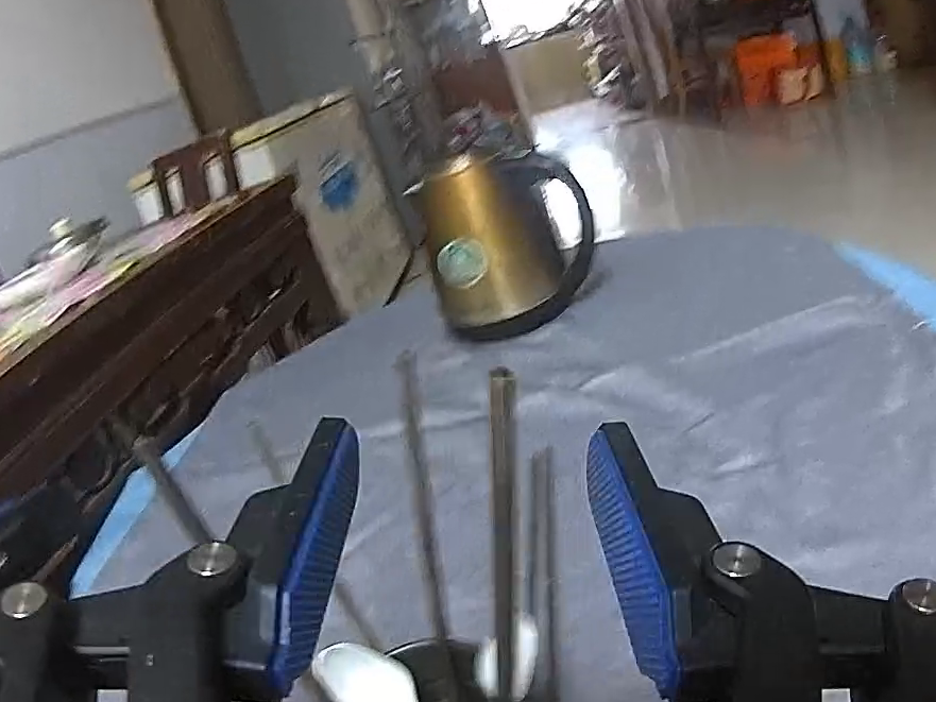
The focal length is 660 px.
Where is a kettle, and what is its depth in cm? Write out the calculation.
Location: (505, 278)
Edges: (488, 151), (533, 328)
Size in the image = sqrt((533 - 488)^2 + (328 - 151)^2) = 183 px
Actual size ≈ 20.1 cm
Distance from the camera = focal length * actual size / size in the image = 660 * 20.1 / 183 = 72.5 cm
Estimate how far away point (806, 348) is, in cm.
51.2
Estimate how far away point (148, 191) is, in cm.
190.4
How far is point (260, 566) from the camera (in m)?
0.079
